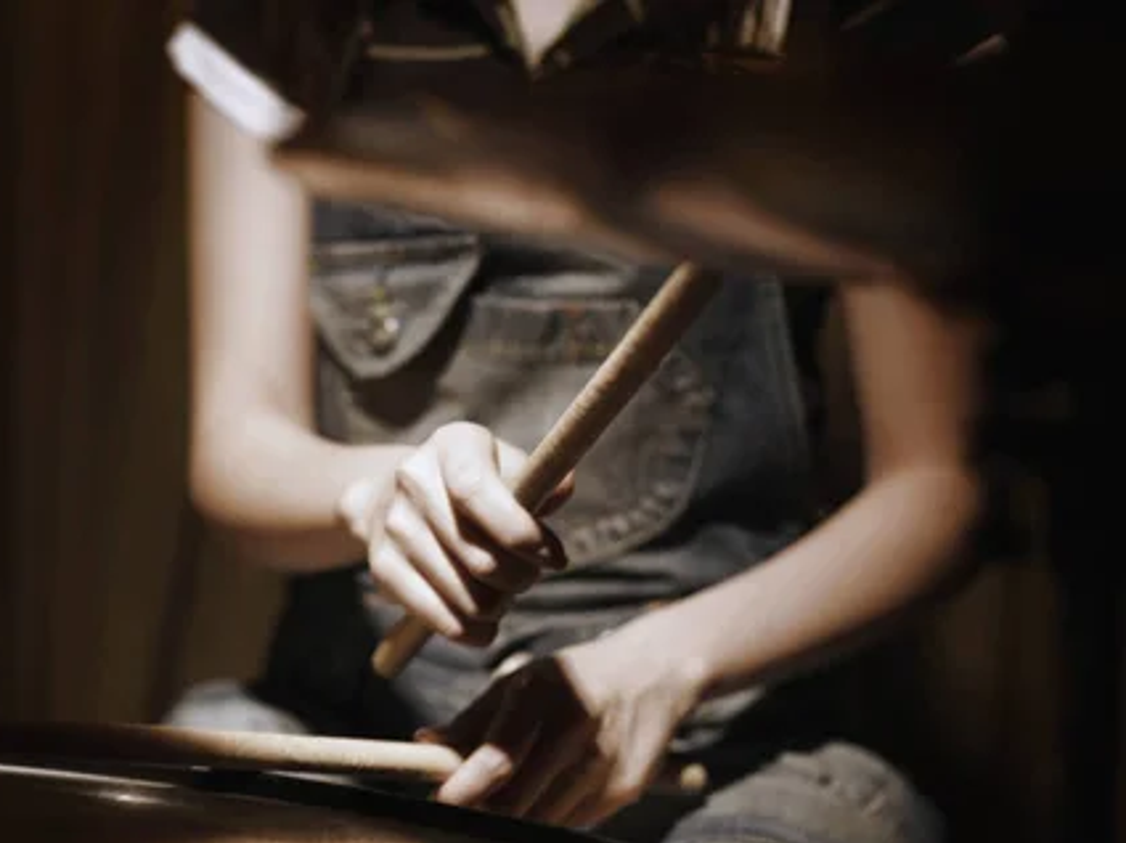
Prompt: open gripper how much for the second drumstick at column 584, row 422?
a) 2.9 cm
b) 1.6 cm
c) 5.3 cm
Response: b

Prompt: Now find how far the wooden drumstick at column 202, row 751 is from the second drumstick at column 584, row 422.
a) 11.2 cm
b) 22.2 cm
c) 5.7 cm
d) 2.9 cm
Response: b

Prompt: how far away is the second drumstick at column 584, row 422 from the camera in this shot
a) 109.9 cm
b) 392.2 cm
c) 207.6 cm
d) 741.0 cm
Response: a

